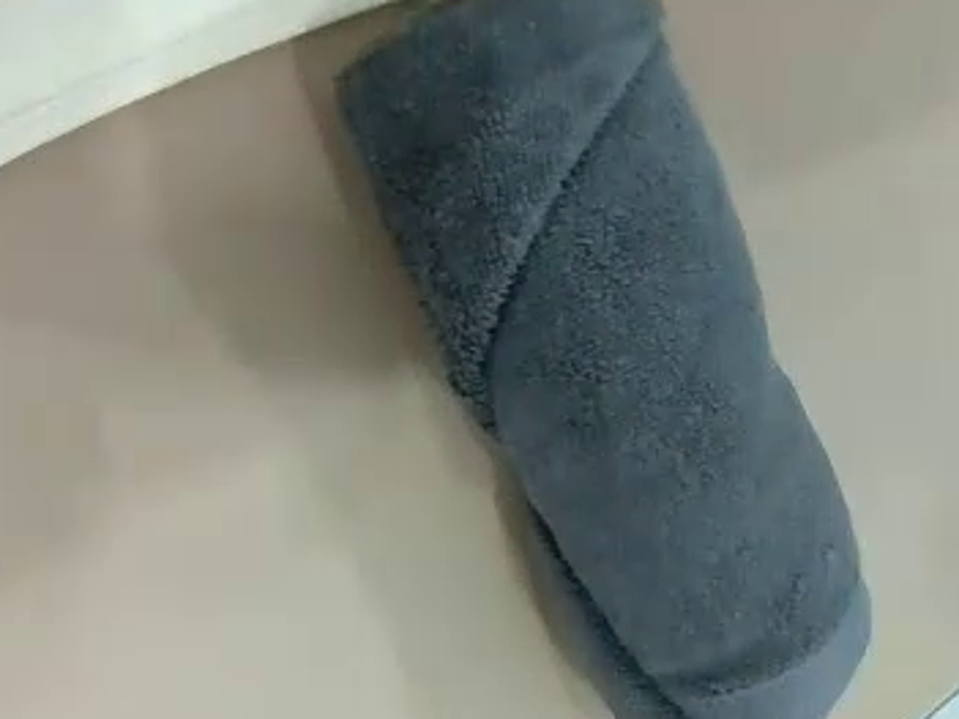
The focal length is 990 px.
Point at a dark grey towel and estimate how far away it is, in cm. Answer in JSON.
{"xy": [531, 138], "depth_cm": 20.3}
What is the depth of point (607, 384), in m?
0.22
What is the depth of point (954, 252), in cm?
35.6
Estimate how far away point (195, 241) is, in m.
0.24
